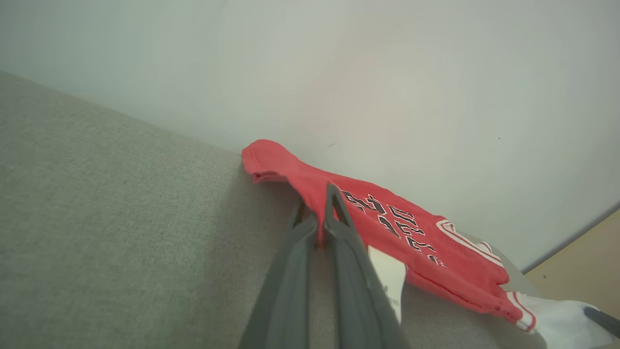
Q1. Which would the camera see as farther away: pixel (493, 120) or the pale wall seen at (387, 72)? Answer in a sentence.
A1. Pixel (493, 120), it's more distant.

